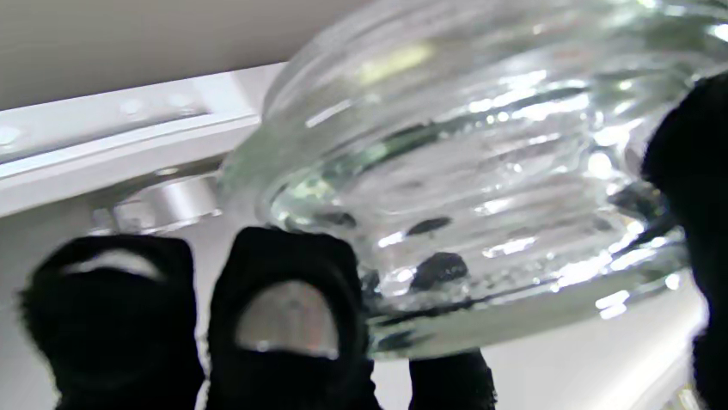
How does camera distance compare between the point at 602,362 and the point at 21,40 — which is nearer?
the point at 21,40

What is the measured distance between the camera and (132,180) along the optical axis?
379 mm

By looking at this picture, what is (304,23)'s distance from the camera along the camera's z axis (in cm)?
46.1

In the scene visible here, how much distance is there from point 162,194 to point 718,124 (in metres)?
0.383

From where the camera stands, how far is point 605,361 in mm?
491

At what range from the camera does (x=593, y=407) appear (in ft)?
1.492

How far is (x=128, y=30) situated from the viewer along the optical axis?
34.6 cm

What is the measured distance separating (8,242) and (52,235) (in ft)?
0.099

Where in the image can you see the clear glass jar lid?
(486, 160)

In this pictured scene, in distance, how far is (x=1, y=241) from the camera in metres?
0.321

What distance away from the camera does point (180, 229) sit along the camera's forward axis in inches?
14.85

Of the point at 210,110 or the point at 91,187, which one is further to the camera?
the point at 210,110

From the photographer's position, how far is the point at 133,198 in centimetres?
37.3

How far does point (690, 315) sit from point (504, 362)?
1.020 feet

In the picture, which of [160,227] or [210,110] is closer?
[160,227]

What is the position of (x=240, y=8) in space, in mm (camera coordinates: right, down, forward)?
(-105, -167, 388)

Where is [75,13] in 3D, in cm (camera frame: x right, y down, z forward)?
(-19.9, -13.2, 30.3)

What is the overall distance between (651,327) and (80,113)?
24.76 inches
